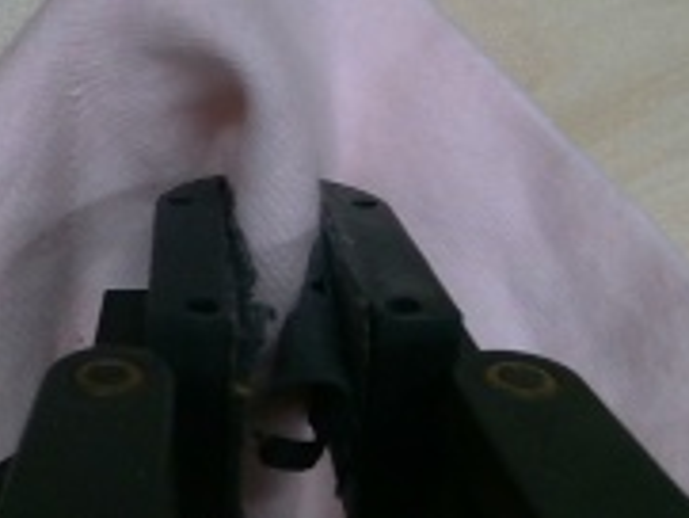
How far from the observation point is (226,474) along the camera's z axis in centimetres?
7.6

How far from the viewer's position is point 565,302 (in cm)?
10.4

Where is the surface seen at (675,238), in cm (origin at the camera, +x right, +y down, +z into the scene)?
(4.3, -0.3, 11.9)

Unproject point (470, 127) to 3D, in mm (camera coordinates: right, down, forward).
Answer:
(14, -15, 100)

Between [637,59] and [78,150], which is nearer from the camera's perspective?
[78,150]

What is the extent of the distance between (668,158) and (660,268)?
0.085 ft

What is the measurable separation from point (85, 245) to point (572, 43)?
0.07 metres

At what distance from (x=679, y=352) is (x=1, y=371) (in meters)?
0.08

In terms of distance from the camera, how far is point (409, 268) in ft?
0.27

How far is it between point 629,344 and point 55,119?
0.07m

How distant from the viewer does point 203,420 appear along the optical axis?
0.245ft

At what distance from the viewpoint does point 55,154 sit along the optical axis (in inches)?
3.51

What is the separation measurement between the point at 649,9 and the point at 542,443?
0.259ft

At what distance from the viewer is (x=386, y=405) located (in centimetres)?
7.9

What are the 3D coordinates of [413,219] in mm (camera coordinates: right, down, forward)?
(8, -5, 100)

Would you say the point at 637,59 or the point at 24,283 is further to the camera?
the point at 637,59

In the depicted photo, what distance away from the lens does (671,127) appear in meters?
0.12

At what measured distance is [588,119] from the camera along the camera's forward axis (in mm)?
122

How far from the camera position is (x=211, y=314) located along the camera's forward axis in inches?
2.96

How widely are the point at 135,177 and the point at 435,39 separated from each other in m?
0.04
